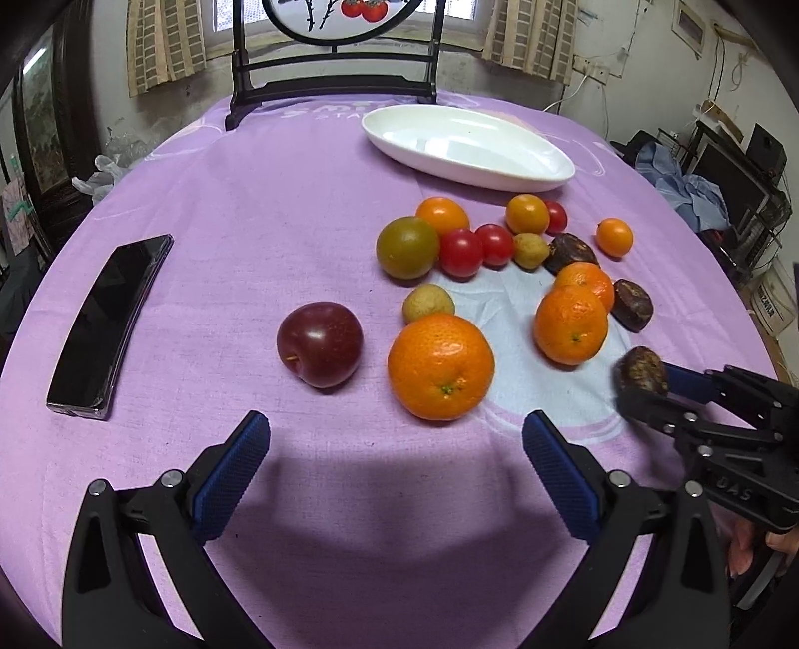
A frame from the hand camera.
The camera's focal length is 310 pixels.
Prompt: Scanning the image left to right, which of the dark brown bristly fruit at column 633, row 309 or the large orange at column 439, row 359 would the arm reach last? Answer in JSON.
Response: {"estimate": "the dark brown bristly fruit"}

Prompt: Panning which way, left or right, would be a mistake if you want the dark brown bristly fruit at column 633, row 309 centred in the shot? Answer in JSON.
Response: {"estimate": "left"}

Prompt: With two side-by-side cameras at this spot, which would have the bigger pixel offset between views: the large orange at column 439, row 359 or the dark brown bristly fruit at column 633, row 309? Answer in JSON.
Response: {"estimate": "the large orange"}

